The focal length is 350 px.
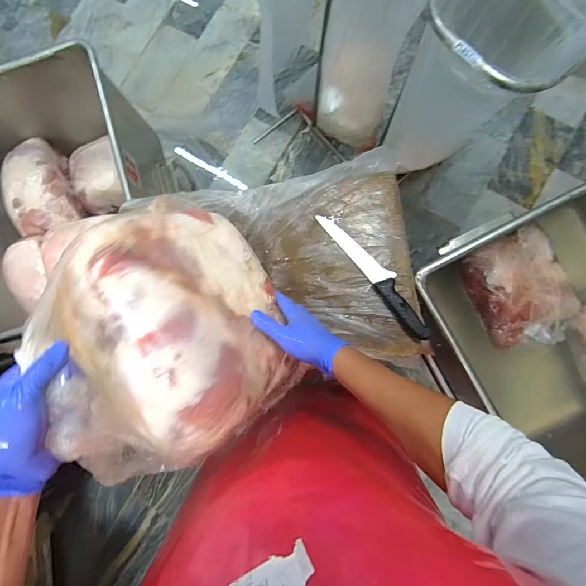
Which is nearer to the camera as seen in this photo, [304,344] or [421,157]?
[304,344]

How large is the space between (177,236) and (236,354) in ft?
0.620

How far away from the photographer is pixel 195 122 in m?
1.414

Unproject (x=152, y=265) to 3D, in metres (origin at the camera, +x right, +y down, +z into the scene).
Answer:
(-0.182, -0.036, 0.439)

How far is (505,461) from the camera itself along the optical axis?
0.342m

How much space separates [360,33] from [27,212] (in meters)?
1.075

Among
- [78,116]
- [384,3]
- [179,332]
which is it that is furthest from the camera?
[78,116]

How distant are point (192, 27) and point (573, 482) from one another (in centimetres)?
183.5

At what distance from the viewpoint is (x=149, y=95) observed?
141.1 centimetres

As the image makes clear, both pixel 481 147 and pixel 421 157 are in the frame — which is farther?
pixel 481 147

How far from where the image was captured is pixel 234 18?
1.416 metres

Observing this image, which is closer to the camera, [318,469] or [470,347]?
[318,469]

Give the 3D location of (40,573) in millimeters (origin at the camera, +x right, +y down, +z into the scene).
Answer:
(-785, 863, 1098)

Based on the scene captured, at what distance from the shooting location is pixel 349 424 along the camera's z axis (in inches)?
26.86

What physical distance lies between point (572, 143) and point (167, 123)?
1.628 meters

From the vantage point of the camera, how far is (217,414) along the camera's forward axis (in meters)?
0.454

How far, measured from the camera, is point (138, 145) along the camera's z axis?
3.582 feet

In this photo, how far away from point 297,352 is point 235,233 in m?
0.235

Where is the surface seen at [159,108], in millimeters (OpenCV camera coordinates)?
(-571, -792, 1418)

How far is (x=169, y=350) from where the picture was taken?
42.3cm

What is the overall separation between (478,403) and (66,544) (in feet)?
5.154

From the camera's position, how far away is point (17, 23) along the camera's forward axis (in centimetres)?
137.1

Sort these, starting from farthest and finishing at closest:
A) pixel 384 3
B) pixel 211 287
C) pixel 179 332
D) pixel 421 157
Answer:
pixel 421 157
pixel 384 3
pixel 211 287
pixel 179 332
